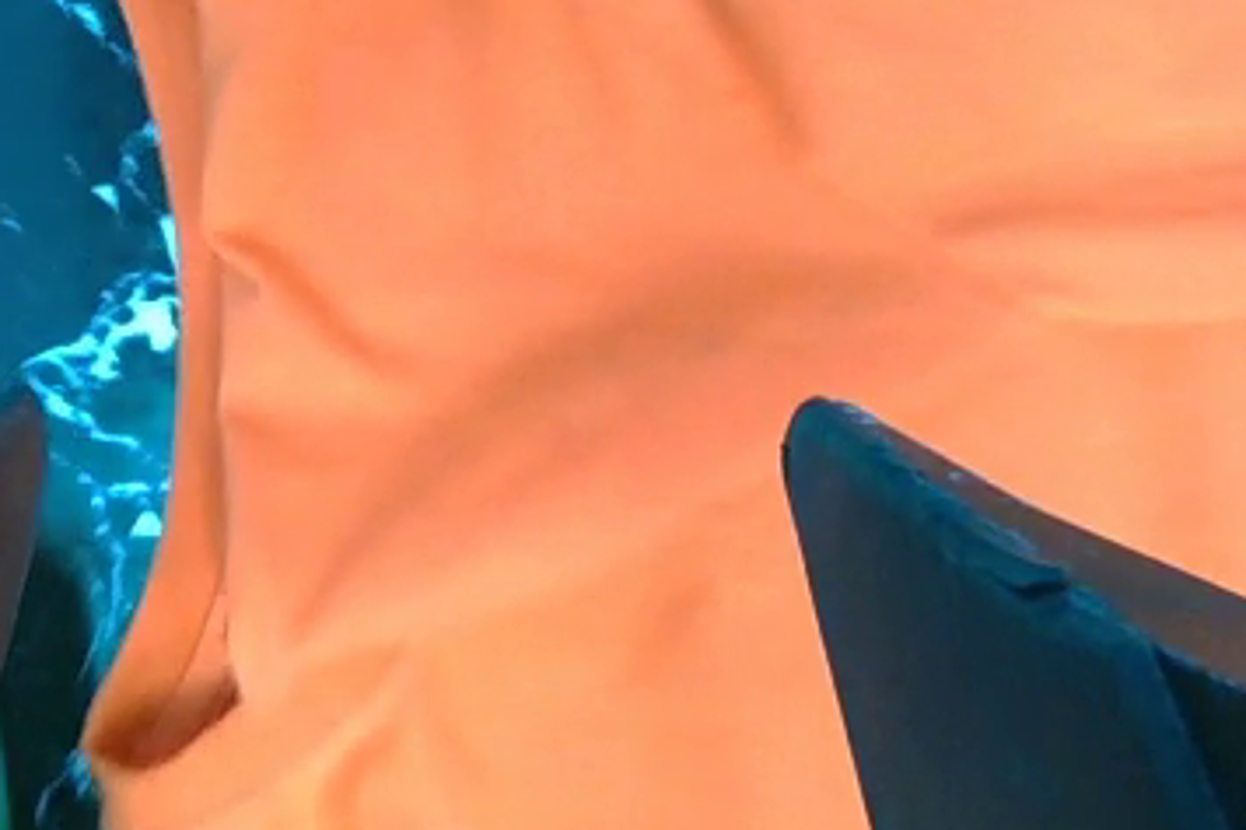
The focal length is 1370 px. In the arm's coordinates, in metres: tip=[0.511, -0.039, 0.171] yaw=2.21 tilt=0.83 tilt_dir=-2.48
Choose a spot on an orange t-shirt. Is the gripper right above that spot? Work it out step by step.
Orange t-shirt: pixel (1100, 148)
Where the gripper would land: (437, 319)
Error right in the picture: about 0.146 m
Error up in the picture: about 0.040 m
Picture right, in the arm's axes = (cos(yaw), sin(yaw)) = (cos(2.21), sin(2.21)) = (-0.597, 0.803)
Picture up, in the arm's axes = (-sin(yaw), cos(yaw)) = (-0.803, -0.597)
Move = error right * picture right + error up * picture up = 0.146 * (-0.597, 0.803) + 0.040 * (-0.803, -0.597) = (-0.119, 0.093) m
Target = tip + move = (0.511, -0.039) + (-0.119, 0.093) = (0.392, 0.054) m
Distance to move = sqrt((-0.119)^2 + 0.093^2) = 0.151 m
Lined up (within 0.02 m)? 0.151 >= 0.02, so no
